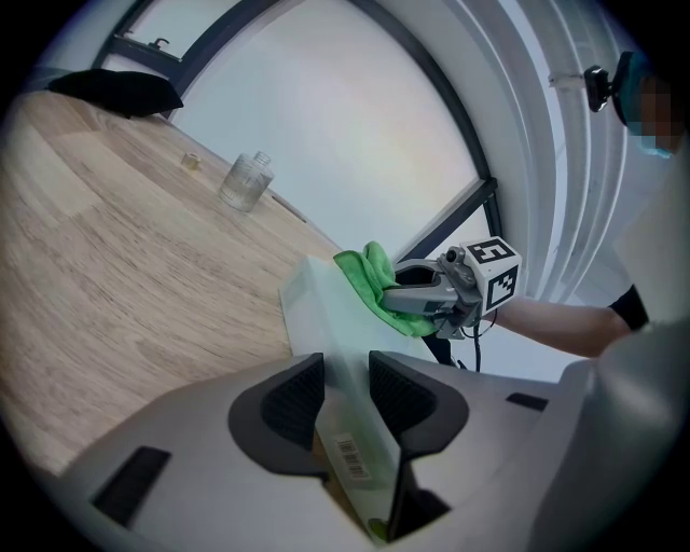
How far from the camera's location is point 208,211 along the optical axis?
0.544 ft

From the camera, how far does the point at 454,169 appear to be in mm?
788

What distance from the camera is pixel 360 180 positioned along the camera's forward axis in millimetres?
762

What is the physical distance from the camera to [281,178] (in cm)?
68.6

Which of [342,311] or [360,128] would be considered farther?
[360,128]

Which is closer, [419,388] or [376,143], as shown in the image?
[419,388]

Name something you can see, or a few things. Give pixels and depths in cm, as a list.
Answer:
- thin sheet [318, 314]: 11.9 cm

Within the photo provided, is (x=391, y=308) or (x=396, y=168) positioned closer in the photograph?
(x=391, y=308)

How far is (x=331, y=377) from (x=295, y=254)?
0.217m

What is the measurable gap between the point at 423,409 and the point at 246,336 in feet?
0.406

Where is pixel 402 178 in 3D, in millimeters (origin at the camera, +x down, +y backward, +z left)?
(-536, -788, -325)

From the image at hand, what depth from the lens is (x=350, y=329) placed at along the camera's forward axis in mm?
120

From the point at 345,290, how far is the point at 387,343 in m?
0.062

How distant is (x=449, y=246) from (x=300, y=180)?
3.598 ft

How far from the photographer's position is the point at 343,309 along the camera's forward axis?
12.9cm

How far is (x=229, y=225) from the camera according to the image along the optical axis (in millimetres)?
184

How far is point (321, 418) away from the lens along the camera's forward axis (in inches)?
3.55

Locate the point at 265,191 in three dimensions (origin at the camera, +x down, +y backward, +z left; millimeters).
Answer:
(-228, -386, 210)
